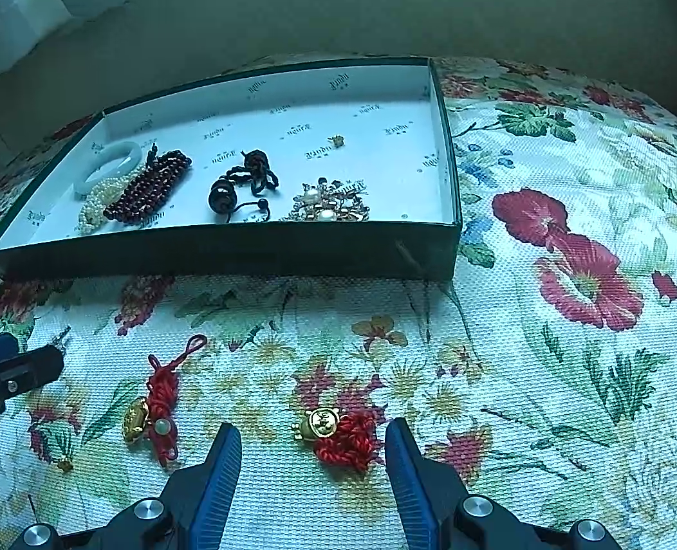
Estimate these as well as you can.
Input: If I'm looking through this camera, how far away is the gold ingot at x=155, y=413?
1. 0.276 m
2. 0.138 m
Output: 2
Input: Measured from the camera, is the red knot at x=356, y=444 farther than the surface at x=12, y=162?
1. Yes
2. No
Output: 2
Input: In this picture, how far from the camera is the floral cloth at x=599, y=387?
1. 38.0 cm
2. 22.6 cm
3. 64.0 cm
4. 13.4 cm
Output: 4
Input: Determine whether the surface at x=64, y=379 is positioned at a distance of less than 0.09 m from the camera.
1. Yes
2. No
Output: 2
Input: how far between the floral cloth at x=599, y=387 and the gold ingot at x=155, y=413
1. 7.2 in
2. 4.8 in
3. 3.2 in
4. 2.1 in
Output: 1
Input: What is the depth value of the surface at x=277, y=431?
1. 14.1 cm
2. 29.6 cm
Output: 1
